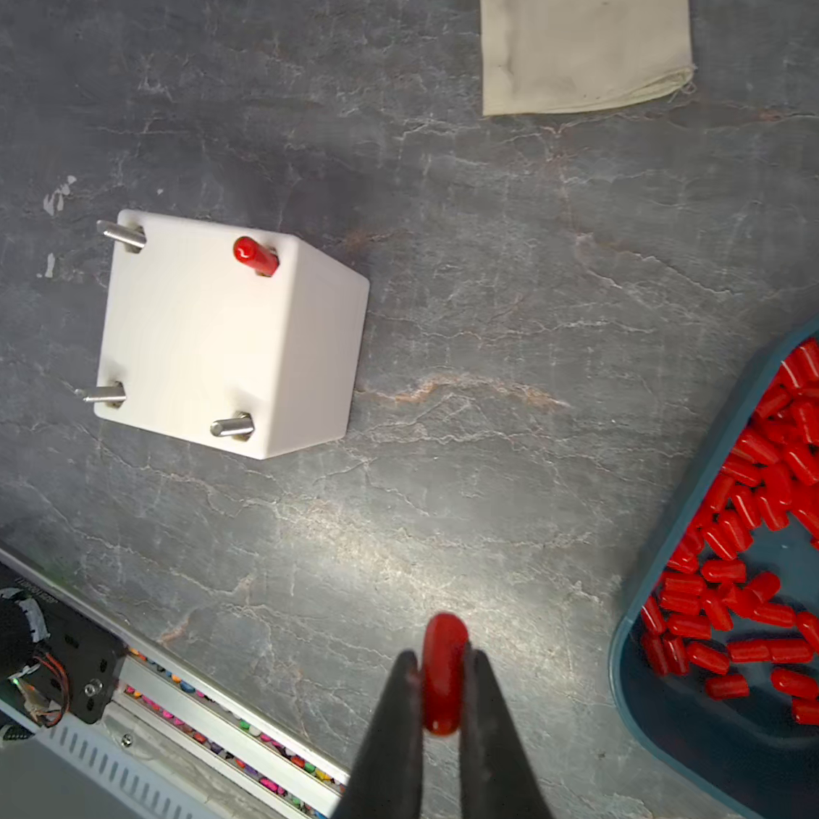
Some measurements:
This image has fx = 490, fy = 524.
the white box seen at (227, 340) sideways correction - Left: 110 mm
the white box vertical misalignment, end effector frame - Up: 4 mm
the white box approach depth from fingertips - 176 mm
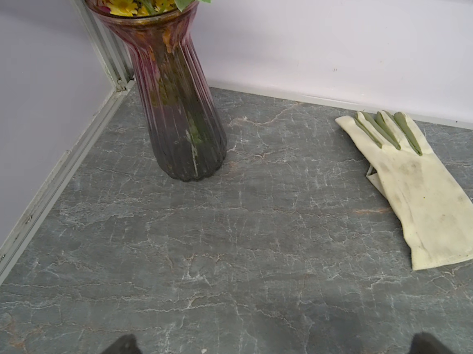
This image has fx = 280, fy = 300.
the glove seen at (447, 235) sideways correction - Right: 233 mm
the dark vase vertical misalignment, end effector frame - Up: 8 mm
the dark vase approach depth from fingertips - 270 mm
